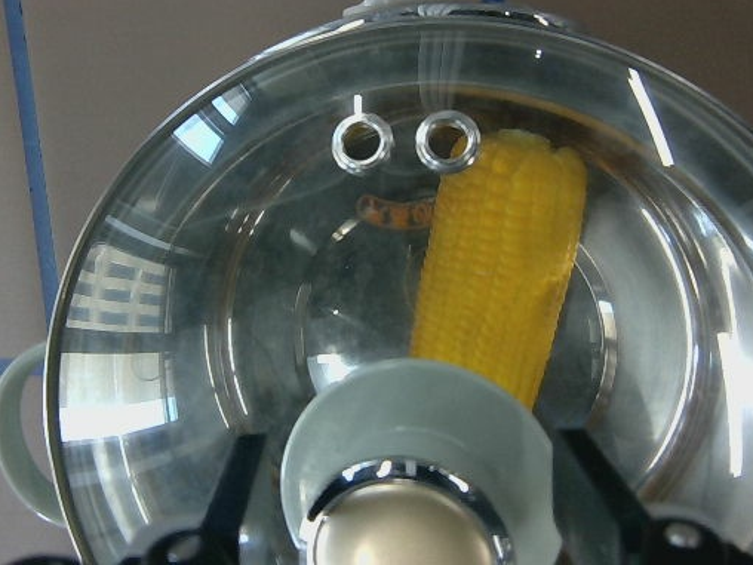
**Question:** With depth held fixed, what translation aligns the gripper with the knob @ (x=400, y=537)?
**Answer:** Left by 0.3 centimeters, then down by 0.7 centimeters

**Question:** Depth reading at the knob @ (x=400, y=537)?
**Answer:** 14.2 centimeters

